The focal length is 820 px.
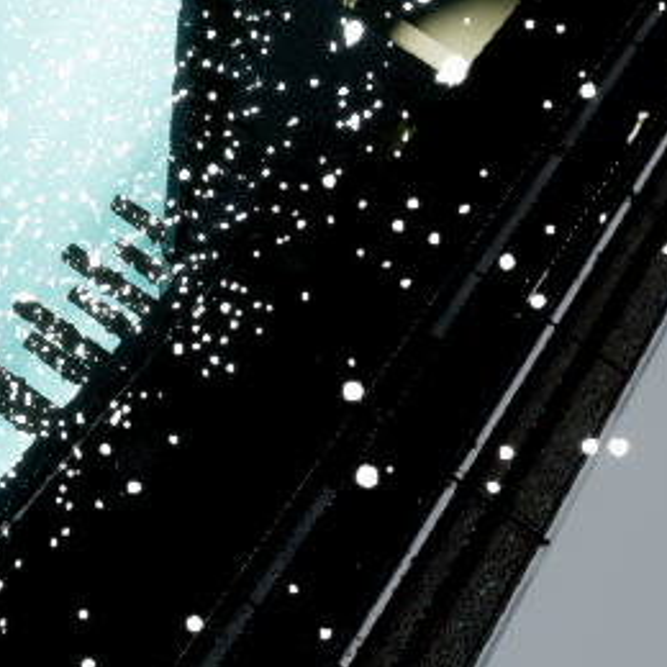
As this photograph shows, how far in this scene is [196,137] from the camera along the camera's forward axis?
123ft

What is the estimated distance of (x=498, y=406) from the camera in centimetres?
1401

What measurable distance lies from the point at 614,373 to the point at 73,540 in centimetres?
2380

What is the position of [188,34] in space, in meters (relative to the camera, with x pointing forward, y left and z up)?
(31.88, 5.62, 11.16)

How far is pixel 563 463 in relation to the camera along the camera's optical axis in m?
8.63

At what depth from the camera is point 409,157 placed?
1616cm

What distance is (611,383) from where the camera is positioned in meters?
9.08

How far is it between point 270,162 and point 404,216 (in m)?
22.3

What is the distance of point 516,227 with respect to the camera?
15.8m

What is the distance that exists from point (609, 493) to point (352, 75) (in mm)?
25720

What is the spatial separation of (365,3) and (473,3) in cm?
422

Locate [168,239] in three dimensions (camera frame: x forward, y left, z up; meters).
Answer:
(44.88, 9.18, 4.96)

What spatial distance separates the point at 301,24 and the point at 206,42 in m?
5.07

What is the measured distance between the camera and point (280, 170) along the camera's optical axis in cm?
3629

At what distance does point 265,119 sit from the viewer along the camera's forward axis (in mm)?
34908

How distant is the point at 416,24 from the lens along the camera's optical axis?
95.1 feet

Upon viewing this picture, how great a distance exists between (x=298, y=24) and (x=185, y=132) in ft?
28.8

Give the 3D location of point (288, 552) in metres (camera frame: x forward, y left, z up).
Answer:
(12.28, 0.72, -3.38)
